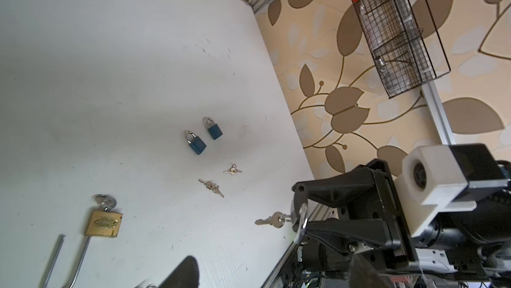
> Which of the key near (231, 171) or the small brass padlock near (106, 220) sits with a smaller gap to the image's lower border?
the small brass padlock
> Using a camera frame where z increases straight out from the lens, is the z value of the small brass padlock near (106, 220) larger than that of the key near (231, 171)?
no
> If the arm on the image's left takes whichever of the two is further left, which does it take, the small blue padlock near (196, 144) or the small brass padlock near (106, 220)?
the small brass padlock
> Scanning the image from left to right, would you reach the key near (231, 171) before or after the gripper?
before
> Measured horizontally, which is nearer the left border of the photo: the key near (231, 171) or the small brass padlock near (106, 220)?
the small brass padlock
